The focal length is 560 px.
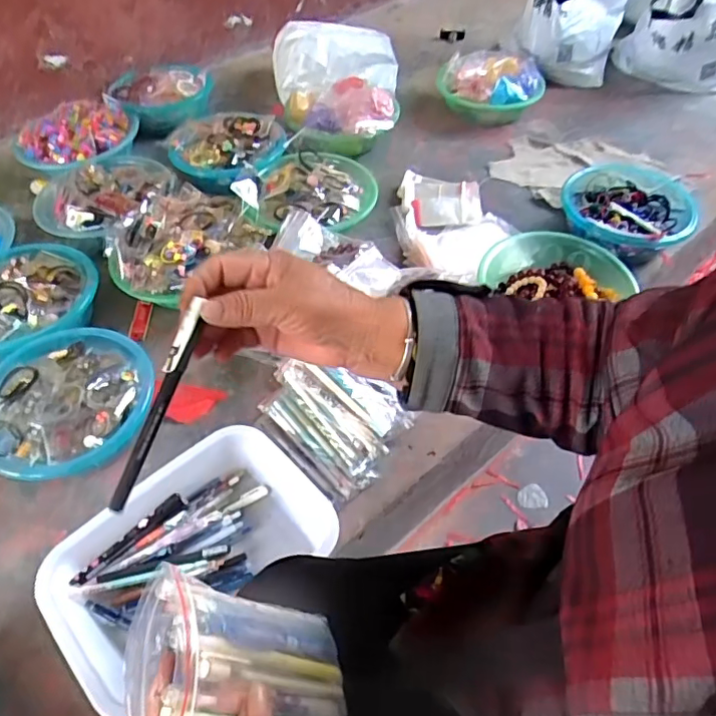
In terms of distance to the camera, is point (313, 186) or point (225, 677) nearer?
point (225, 677)

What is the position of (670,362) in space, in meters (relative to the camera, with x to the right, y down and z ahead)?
(0.158, 0.002, 0.284)

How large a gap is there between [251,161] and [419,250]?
1.205ft

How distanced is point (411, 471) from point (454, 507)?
208 millimetres

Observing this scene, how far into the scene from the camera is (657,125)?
1.295 meters

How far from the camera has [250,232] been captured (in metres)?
0.922

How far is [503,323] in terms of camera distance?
0.398 m

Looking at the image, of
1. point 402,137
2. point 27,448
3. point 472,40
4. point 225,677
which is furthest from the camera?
point 472,40

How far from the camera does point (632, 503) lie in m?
0.274

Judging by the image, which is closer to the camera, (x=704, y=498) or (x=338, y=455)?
(x=704, y=498)

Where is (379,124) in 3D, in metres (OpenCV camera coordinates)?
(0.044, -0.479, 1.153)

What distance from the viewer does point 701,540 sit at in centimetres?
22.8

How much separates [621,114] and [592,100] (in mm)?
123

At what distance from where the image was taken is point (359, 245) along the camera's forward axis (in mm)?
893

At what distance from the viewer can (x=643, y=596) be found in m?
0.246

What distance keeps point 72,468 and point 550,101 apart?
51.52 inches

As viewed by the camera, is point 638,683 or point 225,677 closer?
point 638,683

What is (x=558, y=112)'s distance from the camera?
4.378 feet

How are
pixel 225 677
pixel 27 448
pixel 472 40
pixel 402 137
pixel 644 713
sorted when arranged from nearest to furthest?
1. pixel 644 713
2. pixel 225 677
3. pixel 27 448
4. pixel 402 137
5. pixel 472 40

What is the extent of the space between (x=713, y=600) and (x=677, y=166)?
1.218m

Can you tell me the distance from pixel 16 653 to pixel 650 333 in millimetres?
696

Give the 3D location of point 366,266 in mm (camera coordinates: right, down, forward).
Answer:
(13, -143, 875)

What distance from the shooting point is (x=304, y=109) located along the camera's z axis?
3.803ft
